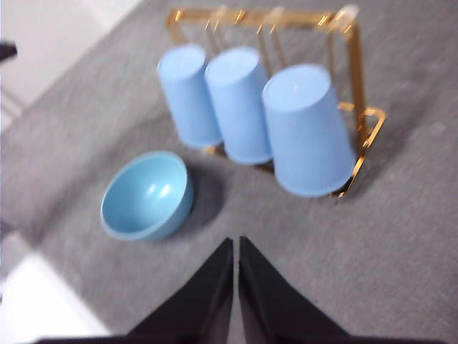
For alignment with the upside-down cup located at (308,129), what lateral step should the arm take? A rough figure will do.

6 centimetres right

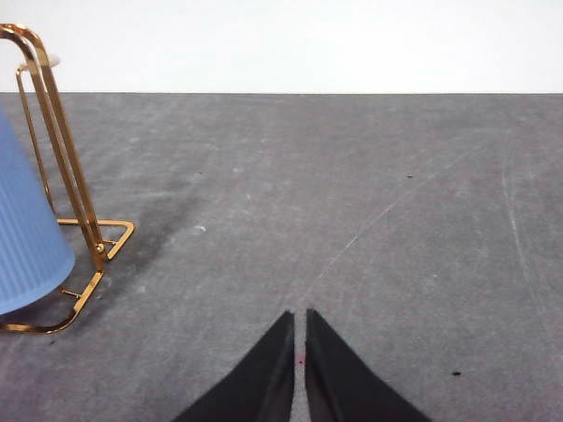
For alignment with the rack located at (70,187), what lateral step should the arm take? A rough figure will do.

15 centimetres left

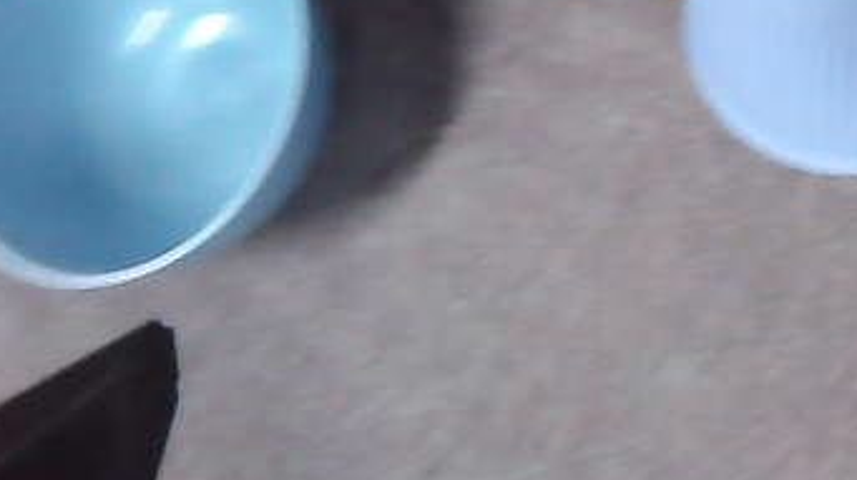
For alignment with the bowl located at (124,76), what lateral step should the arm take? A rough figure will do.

14 centimetres left

